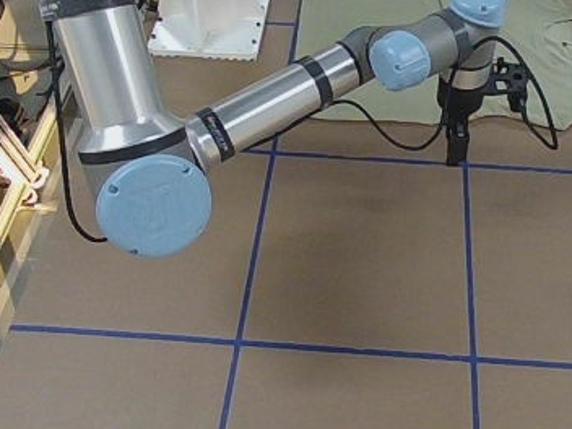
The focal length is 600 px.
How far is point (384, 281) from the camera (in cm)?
108.3
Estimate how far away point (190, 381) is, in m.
0.984
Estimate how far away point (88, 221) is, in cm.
115.3
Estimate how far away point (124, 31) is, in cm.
60.4
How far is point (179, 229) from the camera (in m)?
0.645
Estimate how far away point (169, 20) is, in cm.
145.9
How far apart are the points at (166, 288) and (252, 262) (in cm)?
15.8
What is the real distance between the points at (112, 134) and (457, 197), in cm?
73.6
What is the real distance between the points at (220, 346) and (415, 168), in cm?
51.1
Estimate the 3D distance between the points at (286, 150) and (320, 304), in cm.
35.2
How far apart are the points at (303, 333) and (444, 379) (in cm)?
24.8
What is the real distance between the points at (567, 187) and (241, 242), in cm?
65.3
